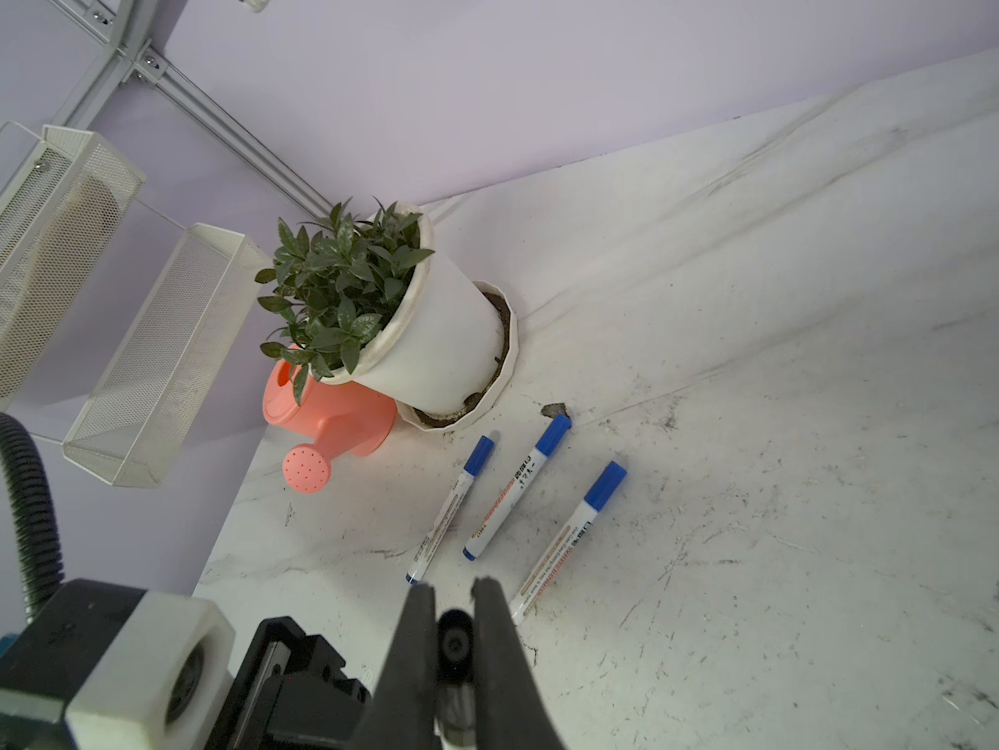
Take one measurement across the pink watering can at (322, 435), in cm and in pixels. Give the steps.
True size ≈ 12.1 cm
Edge pixels: (266, 418), (373, 451)
Size in the image = √((373 − 266)² + (451 − 418)²) = 112 px
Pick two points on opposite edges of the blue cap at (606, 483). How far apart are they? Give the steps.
True size ≈ 3.3 cm
Edge pixels: (591, 505), (619, 465)
Size in the image = √((619 − 591)² + (505 − 465)²) = 49 px
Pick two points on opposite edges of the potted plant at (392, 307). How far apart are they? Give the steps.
True size ≈ 21.3 cm
Edge pixels: (271, 294), (501, 319)
Size in the image = √((501 − 271)² + (319 − 294)²) = 231 px
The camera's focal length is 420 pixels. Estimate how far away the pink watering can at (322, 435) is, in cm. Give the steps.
Depth = focal length × true size / size in the image = 420 × 12.1 / 112 = 45.4 cm
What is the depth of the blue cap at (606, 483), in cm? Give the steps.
Depth = focal length × true size / size in the image = 420 × 3.3 / 49 = 28.3 cm
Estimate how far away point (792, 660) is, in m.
0.217
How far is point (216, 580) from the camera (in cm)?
61.5
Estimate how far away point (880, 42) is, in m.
0.283
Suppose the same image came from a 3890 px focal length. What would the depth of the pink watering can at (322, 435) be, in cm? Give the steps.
Depth = focal length × true size / size in the image = 3890 × 12.1 / 112 = 420.3 cm
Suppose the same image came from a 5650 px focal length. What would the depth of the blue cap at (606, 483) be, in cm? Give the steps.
Depth = focal length × true size / size in the image = 5650 × 3.3 / 49 = 380.5 cm
